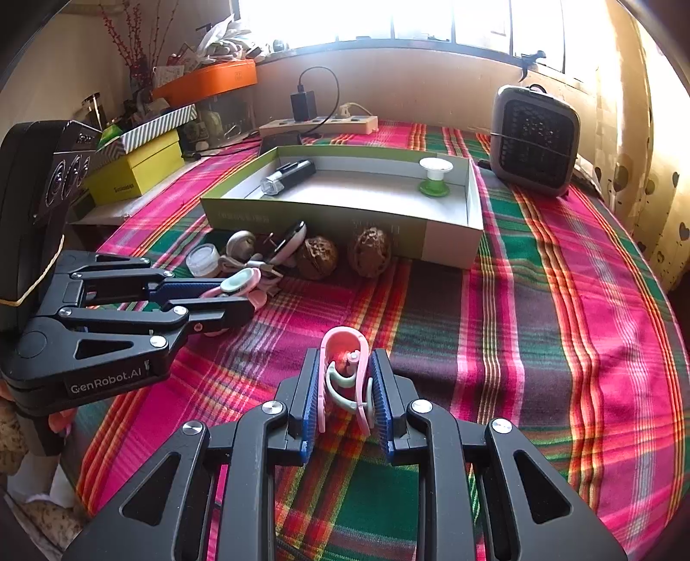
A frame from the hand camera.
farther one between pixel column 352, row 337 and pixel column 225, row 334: pixel column 225, row 334
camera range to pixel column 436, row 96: 0.465 m
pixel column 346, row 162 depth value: 0.293 m
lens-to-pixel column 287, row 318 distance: 0.158 m
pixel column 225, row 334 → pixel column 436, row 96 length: 0.634 m
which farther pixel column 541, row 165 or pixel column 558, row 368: pixel column 541, row 165
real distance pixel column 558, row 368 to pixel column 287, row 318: 0.168 m
